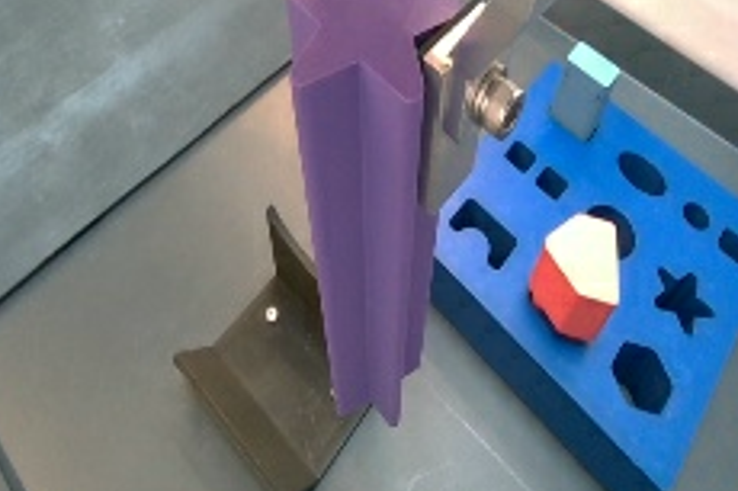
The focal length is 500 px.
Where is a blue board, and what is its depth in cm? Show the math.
Position in the image: (640, 364)
Endpoints: (518, 393), (689, 165)
Apparent size = sqrt((689 - 518)^2 + (393 - 165)^2) = 285 px
True size: about 23.0 cm
Depth = focal length * true size / apparent size = 500 * 23.0 / 285 = 40.4 cm
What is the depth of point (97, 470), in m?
0.362
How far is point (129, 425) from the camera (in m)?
0.377
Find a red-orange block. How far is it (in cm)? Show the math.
Position in the image: (575, 280)
Endpoints: (531, 279), (617, 279)
Apparent size = 617 - 531 = 86 px
True size: about 5.7 cm
Depth = focal length * true size / apparent size = 500 * 5.7 / 86 = 33.1 cm
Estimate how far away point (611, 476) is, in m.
0.356
